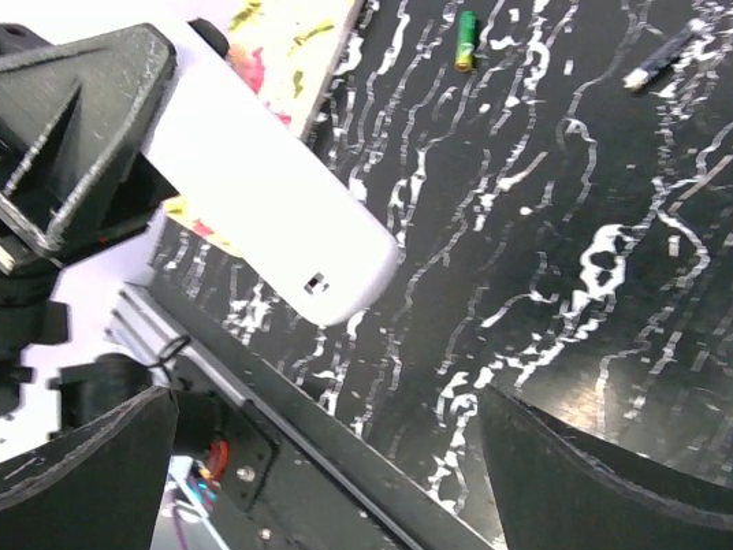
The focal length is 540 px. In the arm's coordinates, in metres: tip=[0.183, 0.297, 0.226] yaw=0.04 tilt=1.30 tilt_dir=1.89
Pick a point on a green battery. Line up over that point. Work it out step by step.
Green battery: at (464, 60)
Where the gripper would land: (601, 451)
Gap right in the image ≈ -0.044 m
Gap up in the image ≈ 0.282 m
Image right, in the arm's axes = (cos(yaw), sin(yaw)) = (cos(0.04), sin(0.04)) = (0.999, 0.040)
Image up, in the arm's axes = (-sin(yaw), cos(yaw)) = (-0.040, 0.999)
Move = gap right × image right + gap up × image up = -0.044 × (0.999, 0.040) + 0.282 × (-0.040, 0.999) = (-0.055, 0.280) m
New position = tip + move = (0.183, 0.297) + (-0.055, 0.280) = (0.128, 0.577) m
Distance to move = √((-0.055)² + 0.280²) = 0.285 m
Lined up already (within 0.02 m)? 0.285 ≥ 0.02, so no
